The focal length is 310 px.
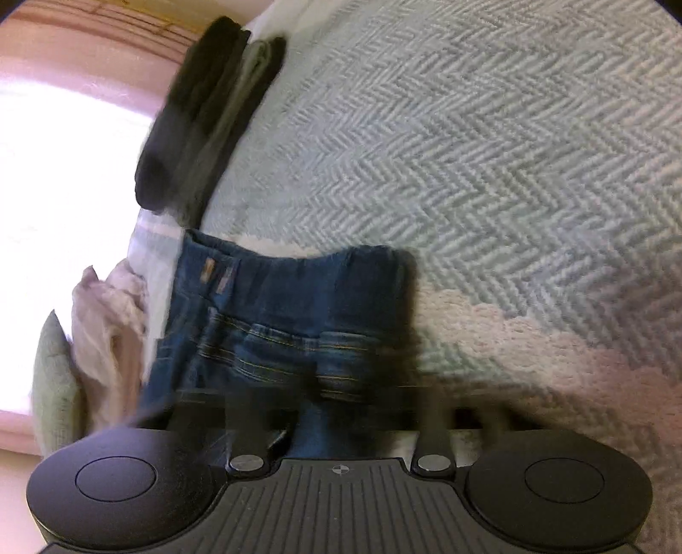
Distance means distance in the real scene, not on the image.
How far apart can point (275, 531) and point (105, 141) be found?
1851 mm

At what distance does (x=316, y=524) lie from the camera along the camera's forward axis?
0.042m

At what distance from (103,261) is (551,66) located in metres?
1.840

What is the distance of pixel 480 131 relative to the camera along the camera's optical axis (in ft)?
0.410

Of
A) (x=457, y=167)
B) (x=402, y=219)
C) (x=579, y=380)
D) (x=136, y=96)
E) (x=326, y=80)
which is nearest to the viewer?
(x=579, y=380)

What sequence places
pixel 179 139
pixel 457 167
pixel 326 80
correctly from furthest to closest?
pixel 179 139 > pixel 326 80 > pixel 457 167

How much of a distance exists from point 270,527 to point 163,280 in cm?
55.2

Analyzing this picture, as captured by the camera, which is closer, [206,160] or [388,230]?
[388,230]

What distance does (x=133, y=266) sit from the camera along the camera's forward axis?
2.582 ft

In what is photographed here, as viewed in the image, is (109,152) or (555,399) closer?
(555,399)

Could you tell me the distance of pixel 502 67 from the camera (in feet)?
0.370

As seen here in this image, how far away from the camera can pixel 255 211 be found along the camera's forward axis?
0.287m

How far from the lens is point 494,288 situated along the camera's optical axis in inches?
4.65

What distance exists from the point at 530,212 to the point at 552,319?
0.044 meters

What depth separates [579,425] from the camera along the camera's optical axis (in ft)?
0.283

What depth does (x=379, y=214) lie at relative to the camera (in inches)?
6.70

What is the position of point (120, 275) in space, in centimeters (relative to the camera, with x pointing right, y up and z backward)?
(-60.2, 5.5, -73.7)

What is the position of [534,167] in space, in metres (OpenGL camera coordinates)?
(0.083, 0.053, -0.105)

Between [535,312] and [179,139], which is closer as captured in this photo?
[535,312]

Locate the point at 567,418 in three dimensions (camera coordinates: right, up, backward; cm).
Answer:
(8.9, -4.7, -9.0)

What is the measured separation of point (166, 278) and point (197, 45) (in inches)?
14.98

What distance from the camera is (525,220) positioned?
10.9 centimetres

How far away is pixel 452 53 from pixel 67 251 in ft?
5.880
